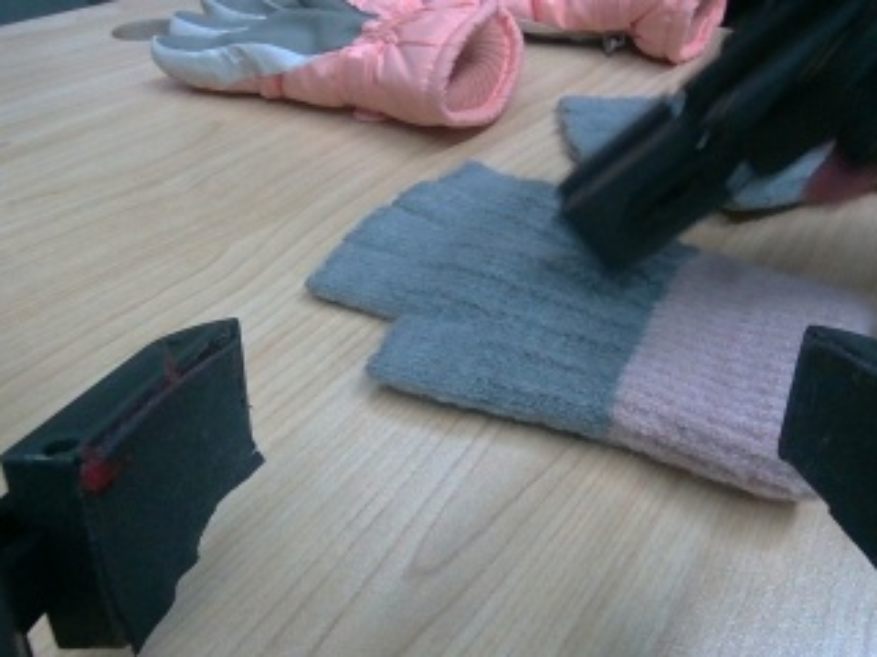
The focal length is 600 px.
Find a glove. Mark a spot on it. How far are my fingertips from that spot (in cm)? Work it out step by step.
Where the fingertips would meet: pixel (511, 368), depth: about 11.4 cm
Glove: pixel (409, 61), depth: about 25.5 cm
Forward = object depth - fingertip depth = 25.5 - 11.4 = 14.1 cm
Right of the fingertips: about -3.1 cm
Down from the fingertips: about -12.3 cm
Total distance = sqrt(forward^2 + right^2 + down^2) = sqrt(14.1^2 + (-3.1)^2 + (-12.3)^2) = 19.0 cm
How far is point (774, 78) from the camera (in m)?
0.125
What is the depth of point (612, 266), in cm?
16.2
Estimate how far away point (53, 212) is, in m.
0.231
